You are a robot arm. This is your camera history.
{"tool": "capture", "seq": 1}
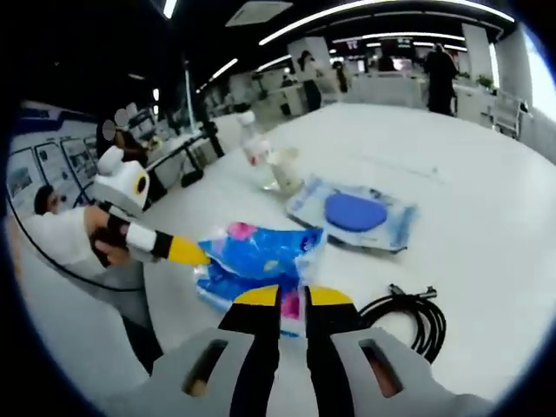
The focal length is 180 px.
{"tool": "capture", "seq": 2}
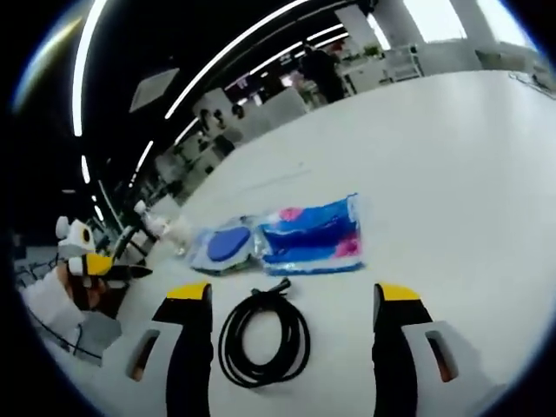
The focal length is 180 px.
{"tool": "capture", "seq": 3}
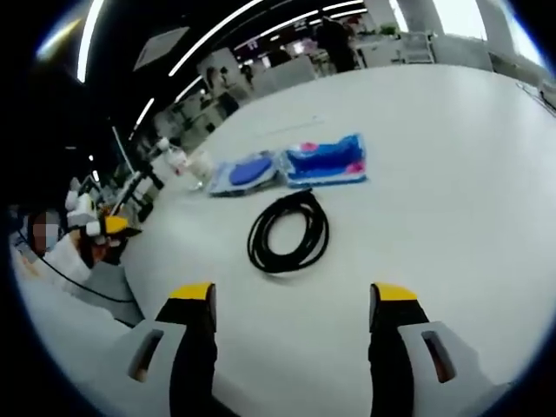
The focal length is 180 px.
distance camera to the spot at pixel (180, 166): 426 millimeters
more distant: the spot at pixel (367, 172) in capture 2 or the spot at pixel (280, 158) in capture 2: The spot at pixel (280, 158) in capture 2
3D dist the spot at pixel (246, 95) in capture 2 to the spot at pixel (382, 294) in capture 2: 3949 millimeters
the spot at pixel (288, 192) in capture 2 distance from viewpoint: 354 millimeters
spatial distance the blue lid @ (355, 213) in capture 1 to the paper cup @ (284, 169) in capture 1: 145 millimeters
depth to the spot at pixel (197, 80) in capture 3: 3513 millimeters
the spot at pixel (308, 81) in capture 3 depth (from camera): 938 millimeters
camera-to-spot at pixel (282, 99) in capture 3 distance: 765 millimeters
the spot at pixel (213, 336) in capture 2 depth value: 182 millimeters
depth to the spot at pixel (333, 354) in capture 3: 119 millimeters
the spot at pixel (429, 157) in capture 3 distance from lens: 206 millimeters
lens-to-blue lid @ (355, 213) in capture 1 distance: 272 millimeters
